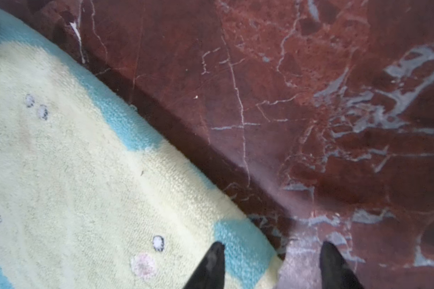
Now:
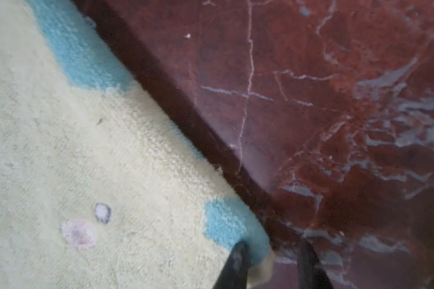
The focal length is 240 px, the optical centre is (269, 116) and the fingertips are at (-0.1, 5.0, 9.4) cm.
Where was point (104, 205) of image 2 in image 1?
[159, 236]
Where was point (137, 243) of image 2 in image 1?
[184, 265]
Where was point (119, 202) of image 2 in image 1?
[168, 231]
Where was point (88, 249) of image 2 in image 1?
[151, 278]
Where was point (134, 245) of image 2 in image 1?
[183, 267]
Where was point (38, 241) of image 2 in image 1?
[115, 280]
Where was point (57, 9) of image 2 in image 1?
[113, 104]
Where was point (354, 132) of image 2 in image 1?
[322, 131]
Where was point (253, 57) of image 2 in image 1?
[241, 98]
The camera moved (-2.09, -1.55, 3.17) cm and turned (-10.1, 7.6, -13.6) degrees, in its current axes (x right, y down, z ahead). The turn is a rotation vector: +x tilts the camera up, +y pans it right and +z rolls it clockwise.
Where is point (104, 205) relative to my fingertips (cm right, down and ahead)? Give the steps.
In image 1: (159, 236)
Lens distortion: small, but non-square pixels can throw off triangulation
Depth by eye ≈ 10.7 cm
Right of the camera ≈ -7.3 cm
Down from the camera ≈ 3.7 cm
Offset = (right, down, depth) - fingertips = (-7.3, 3.7, 10.7) - (-0.1, 5.0, 9.4) = (-7.2, -1.3, 1.3) cm
Is that point where the fingertips would close? no
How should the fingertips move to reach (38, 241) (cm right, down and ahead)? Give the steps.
In image 1: (115, 280)
Lens distortion: small, but non-square pixels can throw off triangulation
Depth by eye ≈ 11.9 cm
Right of the camera ≈ -11.5 cm
Down from the camera ≈ 5.8 cm
Offset = (right, down, depth) - fingertips = (-11.5, 5.8, 11.9) - (-0.1, 5.0, 9.4) = (-11.4, 0.8, 2.5) cm
Is that point where the fingertips would close? no
